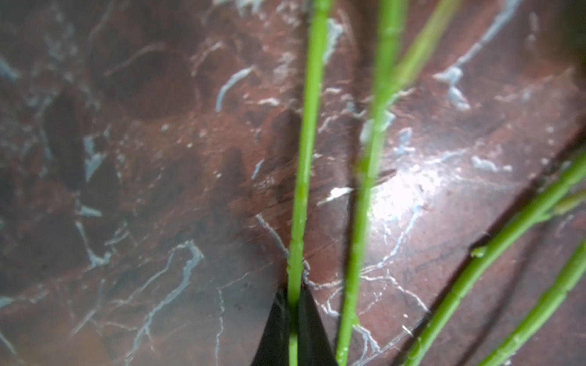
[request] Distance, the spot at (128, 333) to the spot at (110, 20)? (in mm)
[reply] 130 millimetres.
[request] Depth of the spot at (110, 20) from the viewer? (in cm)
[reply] 6.4 centimetres.
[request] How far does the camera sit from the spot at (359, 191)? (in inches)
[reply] 3.2 inches.
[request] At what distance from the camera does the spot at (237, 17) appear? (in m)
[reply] 0.063 metres.
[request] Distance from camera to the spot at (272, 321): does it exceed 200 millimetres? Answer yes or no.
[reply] No.
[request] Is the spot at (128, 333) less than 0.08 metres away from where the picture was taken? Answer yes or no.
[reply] No.
